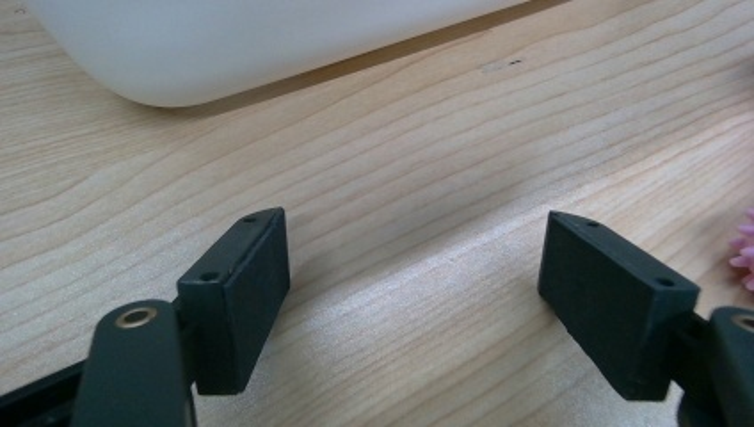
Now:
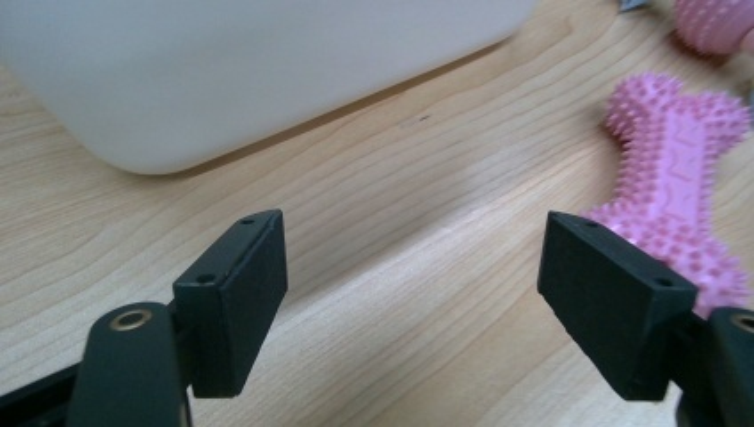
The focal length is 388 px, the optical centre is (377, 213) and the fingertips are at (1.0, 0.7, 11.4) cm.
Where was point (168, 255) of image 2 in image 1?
[169, 210]
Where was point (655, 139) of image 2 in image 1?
out of view
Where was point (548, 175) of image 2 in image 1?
[694, 144]
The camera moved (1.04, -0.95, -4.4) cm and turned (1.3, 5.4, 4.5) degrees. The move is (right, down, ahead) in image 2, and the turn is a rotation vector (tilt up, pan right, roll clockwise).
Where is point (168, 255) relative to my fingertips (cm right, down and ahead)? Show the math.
Match in image 1: (169, 210)
Lens distortion: small
With the camera's turn undone = (169, 210) rotated by (-1.3, -5.4, -4.5) degrees = (120, 238)
Shift in x = 120 - 168 = -48 px
Pixels from centre = 120 - 377 = -257 px
Depth = (focal length × move right - pixels from centre × move ahead) / shift = (388 × 1.04 - (-257) × (-4.4)) / (-48) = (403.52 - 1130.8) / (-48) = -727.28 / (-48) = 15.2 cm
Right of the camera = (x - centre x) × depth / focal length = (168 - 377) × 15.2 / 388 = -8.2 cm
Down from the camera = (y - centre y) × depth / focal length = (255 - 213) × 15.2 / 388 = 1.6 cm
Offset = (right, down, depth) - fingertips = (-8.2, 1.6, 15.2) - (1.0, 0.7, 11.4) = (-9.2, 0.9, 3.8) cm
Between the fingers? no
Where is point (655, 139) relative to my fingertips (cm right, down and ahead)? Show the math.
Match in image 1: out of view, so can't triangulate
Depth ≈ 16.1 cm
Right of the camera ≈ 11.7 cm
Down from the camera ≈ -3.1 cm
Offset = (right, down, depth) - fingertips = (11.7, -3.1, 16.1) - (1.0, 0.7, 11.4) = (10.7, -3.8, 4.7) cm
Between the fingers? no
